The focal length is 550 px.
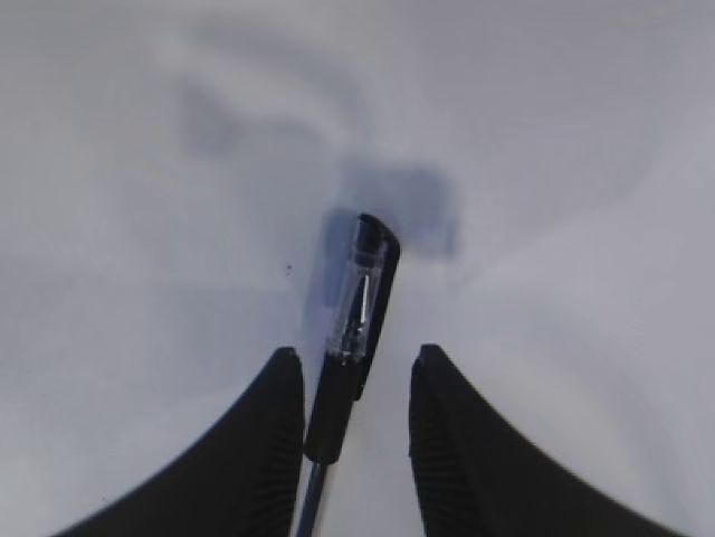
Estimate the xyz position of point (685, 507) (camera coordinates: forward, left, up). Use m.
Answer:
(0.182, -0.107, -0.086)

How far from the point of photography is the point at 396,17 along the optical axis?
12.4 centimetres

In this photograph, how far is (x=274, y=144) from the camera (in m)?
0.130

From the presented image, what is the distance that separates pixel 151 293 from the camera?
0.449ft

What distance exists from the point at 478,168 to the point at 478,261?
25 mm

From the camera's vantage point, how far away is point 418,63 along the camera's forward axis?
128 mm

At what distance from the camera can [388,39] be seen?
0.411 feet

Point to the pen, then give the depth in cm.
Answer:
(360, 312), 13.6 cm

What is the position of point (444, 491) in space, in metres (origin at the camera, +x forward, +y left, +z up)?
(0.087, -0.013, -0.039)

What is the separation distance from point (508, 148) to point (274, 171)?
58 millimetres

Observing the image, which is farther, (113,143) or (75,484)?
(75,484)

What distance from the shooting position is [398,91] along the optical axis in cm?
12.9

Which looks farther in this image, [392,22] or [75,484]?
[75,484]

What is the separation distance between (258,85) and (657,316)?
126 millimetres

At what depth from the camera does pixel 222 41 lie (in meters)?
0.122

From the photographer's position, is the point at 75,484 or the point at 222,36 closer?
the point at 222,36

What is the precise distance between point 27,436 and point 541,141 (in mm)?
152

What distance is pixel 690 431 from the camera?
0.564 ft
